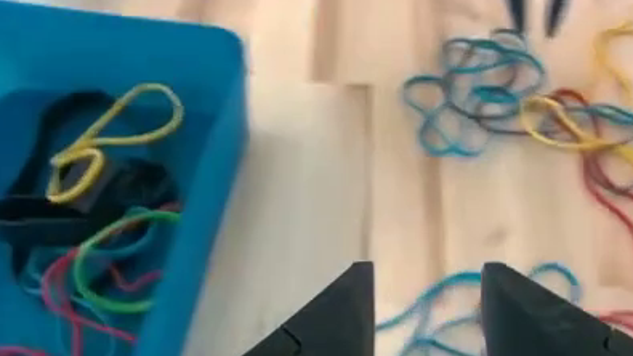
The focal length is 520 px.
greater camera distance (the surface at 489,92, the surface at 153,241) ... surface at 489,92
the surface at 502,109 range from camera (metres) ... 0.340
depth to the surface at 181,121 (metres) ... 0.344
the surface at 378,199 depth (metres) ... 0.312
